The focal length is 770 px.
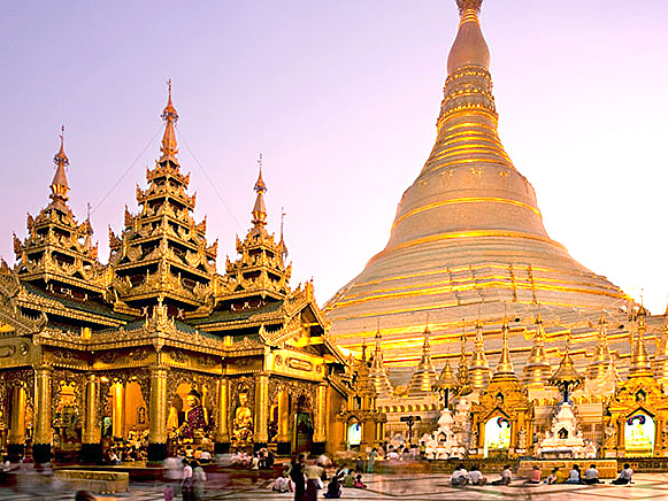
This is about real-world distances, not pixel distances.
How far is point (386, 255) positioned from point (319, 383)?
94.1ft

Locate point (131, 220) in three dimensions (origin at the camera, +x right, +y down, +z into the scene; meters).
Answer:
(-9.26, -1.41, 35.92)

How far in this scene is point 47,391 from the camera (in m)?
25.7

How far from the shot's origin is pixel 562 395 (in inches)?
1308

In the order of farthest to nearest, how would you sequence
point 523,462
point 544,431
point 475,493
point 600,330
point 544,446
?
1. point 600,330
2. point 544,431
3. point 544,446
4. point 523,462
5. point 475,493

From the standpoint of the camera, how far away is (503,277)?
50492mm

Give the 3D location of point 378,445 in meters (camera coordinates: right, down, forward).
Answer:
(1.92, 8.27, 32.69)

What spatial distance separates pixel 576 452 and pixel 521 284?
924 inches

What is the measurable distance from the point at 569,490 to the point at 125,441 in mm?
16924

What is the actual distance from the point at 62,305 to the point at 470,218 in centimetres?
3651

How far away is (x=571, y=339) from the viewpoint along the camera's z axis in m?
43.4

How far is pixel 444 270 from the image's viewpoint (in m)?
52.6

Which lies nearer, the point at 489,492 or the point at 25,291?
the point at 489,492

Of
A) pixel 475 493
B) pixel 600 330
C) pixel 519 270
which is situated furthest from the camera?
pixel 519 270

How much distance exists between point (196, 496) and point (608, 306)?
39109mm

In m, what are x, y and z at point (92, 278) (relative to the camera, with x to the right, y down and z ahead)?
(-9.50, 1.11, 31.00)

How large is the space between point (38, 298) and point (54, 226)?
17.7 ft

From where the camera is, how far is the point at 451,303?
4913 cm

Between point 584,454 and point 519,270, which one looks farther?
point 519,270

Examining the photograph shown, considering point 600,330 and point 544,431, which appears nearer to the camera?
point 544,431

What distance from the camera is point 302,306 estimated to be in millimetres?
30665

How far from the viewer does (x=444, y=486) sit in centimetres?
2050

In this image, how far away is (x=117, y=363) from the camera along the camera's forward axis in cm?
2692
